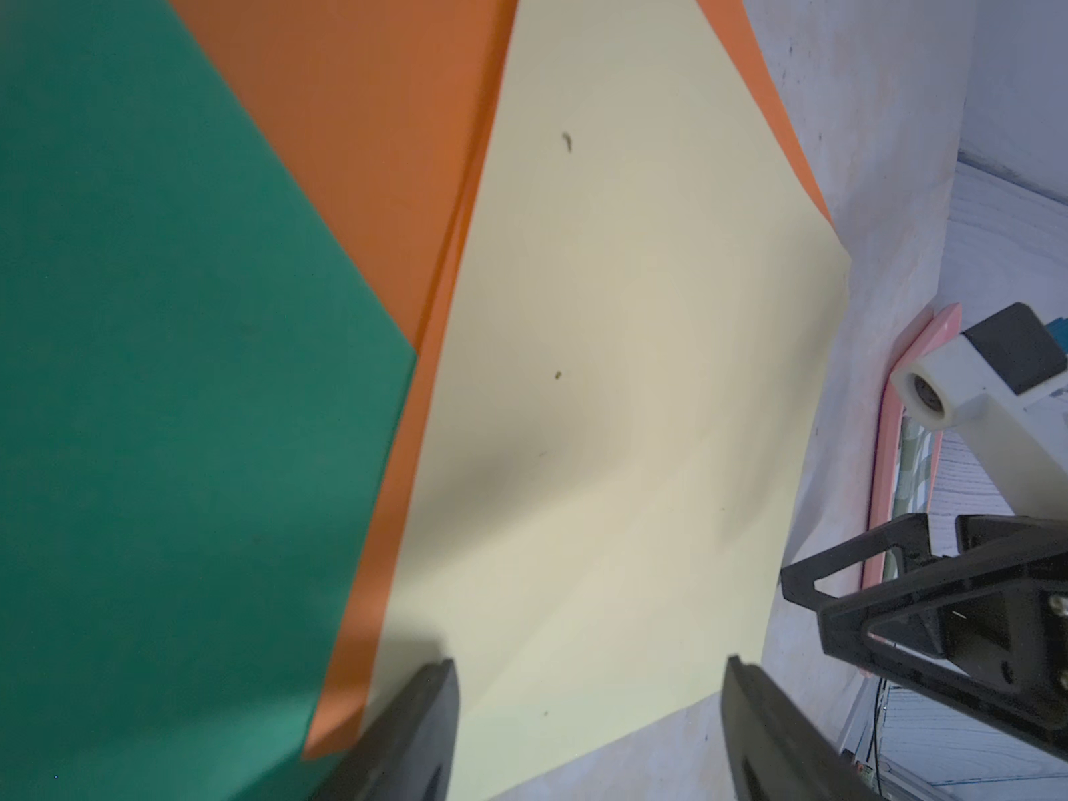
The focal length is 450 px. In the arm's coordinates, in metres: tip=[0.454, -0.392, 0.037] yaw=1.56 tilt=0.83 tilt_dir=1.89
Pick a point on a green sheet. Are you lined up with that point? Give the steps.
Green sheet: at (167, 357)
Going straight down, the gripper lands at: (526, 635)
Offset right in the image ~ -0.054 m
Offset up in the image ~ 0.065 m
Image right, in the arm's axes = (cos(yaw), sin(yaw)) = (cos(1.56), sin(1.56)) = (0.011, 1.000)
Image up, in the arm's axes = (-sin(yaw), cos(yaw)) = (-1.000, 0.011)
Move = offset right * image right + offset up * image up = -0.054 * (0.011, 1.000) + 0.065 * (-1.000, 0.011) = (-0.066, -0.053) m
Goal = tip + move = (0.454, -0.392) + (-0.066, -0.053) = (0.388, -0.445) m
Distance to move = sqrt((-0.066)**2 + (-0.053)**2) = 0.085 m
Lined up (within 0.02 m)? 0.085 >= 0.02, so no
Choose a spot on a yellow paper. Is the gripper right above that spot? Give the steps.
Yellow paper: at (648, 310)
Going straight down, the gripper lands at: (526, 635)
Offset right in the image ~ 0.039 m
Offset up in the image ~ 0.069 m
Image right, in the arm's axes = (cos(yaw), sin(yaw)) = (cos(1.56), sin(1.56)) = (0.011, 1.000)
Image up, in the arm's axes = (-sin(yaw), cos(yaw)) = (-1.000, 0.011)
Move = offset right * image right + offset up * image up = 0.039 * (0.011, 1.000) + 0.069 * (-1.000, 0.011) = (-0.069, 0.040) m
Goal = tip + move = (0.454, -0.392) + (-0.069, 0.040) = (0.385, -0.352) m
Distance to move = sqrt((-0.069)**2 + 0.040**2) = 0.080 m
Lined up (within 0.02 m)? 0.080 >= 0.02, so no
